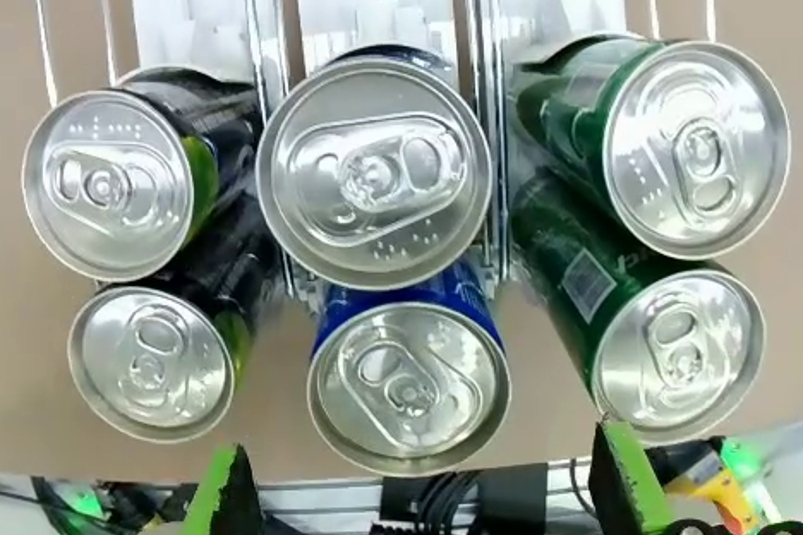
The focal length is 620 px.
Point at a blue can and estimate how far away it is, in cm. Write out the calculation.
Pixel: (407, 378)
Opposite edges: (307, 394), (505, 355)
Size in the image = sqrt((505 - 307)^2 + (394 - 355)^2) = 202 px
Actual size: about 5.0 cm
Distance from the camera = focal length * actual size / size in the image = 620 * 5.0 / 202 = 15.3 cm
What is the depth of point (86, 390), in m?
0.175
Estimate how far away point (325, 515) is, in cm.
54.0
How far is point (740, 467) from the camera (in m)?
0.496
